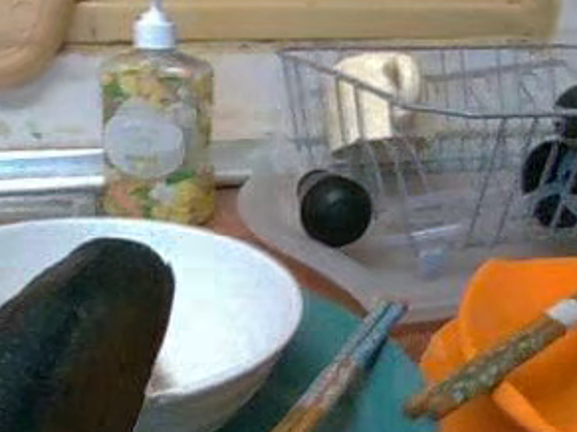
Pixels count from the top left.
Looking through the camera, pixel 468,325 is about 32 cm away.
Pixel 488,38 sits 76 cm from the camera.
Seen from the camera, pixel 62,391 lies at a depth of 7 cm.
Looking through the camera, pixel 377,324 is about 38 cm away.
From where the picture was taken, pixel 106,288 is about 9 cm away.
